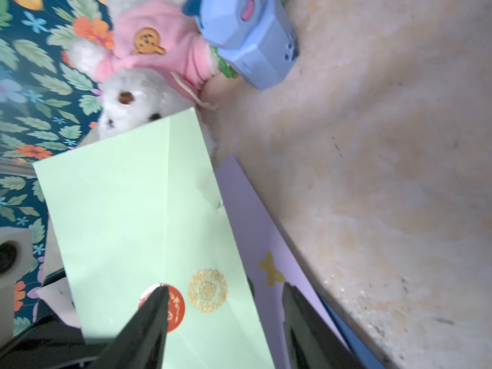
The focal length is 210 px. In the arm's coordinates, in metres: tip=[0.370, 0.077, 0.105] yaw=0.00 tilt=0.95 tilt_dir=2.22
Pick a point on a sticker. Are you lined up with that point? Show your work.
Sticker: pixel (208, 288)
Spot straight below the gripper: (297, 271)
Gap right in the picture ≈ -0.027 m
Gap up in the picture ≈ -0.004 m
Picture right, in the arm's axes = (cos(yaw), sin(yaw)) = (cos(0.00), sin(0.00)) = (1.000, 0.000)
Picture up, in the arm's axes = (-sin(yaw), cos(yaw)) = (0.000, 1.000)
Move = gap right · picture right + gap up · picture up = -0.027 · (1.000, 0.000) + (-0.004) · (0.000, 1.000) = (-0.027, -0.004) m
Target = tip + move = (0.370, 0.077) + (-0.027, -0.004) = (0.343, 0.073) m
Distance to move = √((-0.027)² + (-0.004)²) = 0.027 m
Lined up (within 0.02 m)? 0.027 ≥ 0.02, so no
